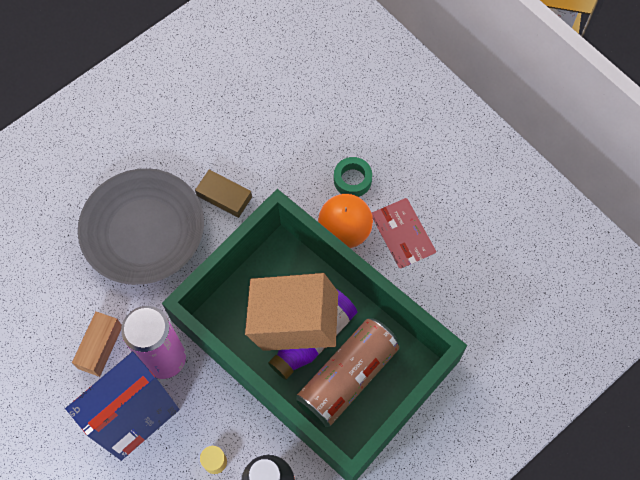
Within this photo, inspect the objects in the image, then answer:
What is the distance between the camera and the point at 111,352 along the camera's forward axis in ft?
3.77

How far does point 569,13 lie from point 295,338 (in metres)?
1.29

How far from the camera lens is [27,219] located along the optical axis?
121.9 cm

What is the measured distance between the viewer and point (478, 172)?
1235 mm

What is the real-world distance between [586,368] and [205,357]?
46.7cm

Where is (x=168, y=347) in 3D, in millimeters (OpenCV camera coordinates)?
(-170, 121, 1044)

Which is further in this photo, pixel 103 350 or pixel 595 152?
pixel 595 152

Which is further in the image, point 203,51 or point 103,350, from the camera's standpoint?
point 203,51

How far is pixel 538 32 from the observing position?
1.23m

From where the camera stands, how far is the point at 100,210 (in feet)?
3.96

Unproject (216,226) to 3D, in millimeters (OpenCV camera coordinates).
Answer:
(-135, -18, 1212)

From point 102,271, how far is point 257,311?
0.23m

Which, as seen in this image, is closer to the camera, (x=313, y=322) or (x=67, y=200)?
(x=313, y=322)

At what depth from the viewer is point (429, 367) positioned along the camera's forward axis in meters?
1.13

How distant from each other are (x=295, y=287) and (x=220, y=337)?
0.476 feet

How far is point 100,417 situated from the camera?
0.95 metres

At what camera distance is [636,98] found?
3.794ft
